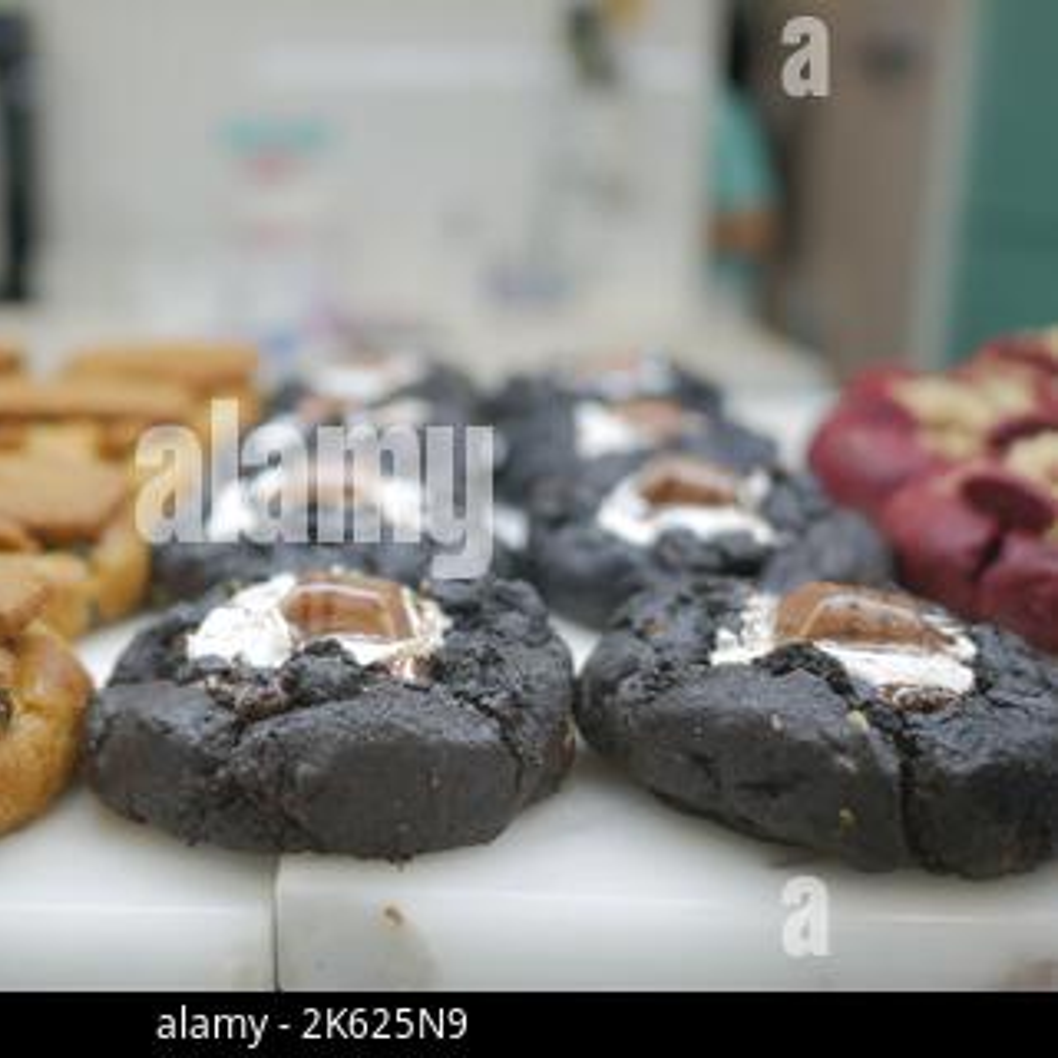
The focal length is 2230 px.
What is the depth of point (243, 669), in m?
0.386
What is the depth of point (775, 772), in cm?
36.4
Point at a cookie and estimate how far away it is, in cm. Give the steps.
Location: (338, 715)
Edges: (90, 735), (570, 699)
Size in the image = sqrt((570 - 90)**2 + (735 - 699)**2) = 481 px
Real size ~ 8.1 cm
Depth = focal length * real size / size in the image = 2230 * 8.1 / 481 = 37.6 cm
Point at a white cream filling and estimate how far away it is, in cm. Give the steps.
Location: (857, 656)
Edges: (719, 633), (973, 672)
Size in the image = sqrt((973 - 719)**2 + (672 - 633)**2) = 257 px
Real size ~ 4.4 cm
Depth = focal length * real size / size in the image = 2230 * 4.4 / 257 = 38.2 cm
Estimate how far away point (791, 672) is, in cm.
37.8
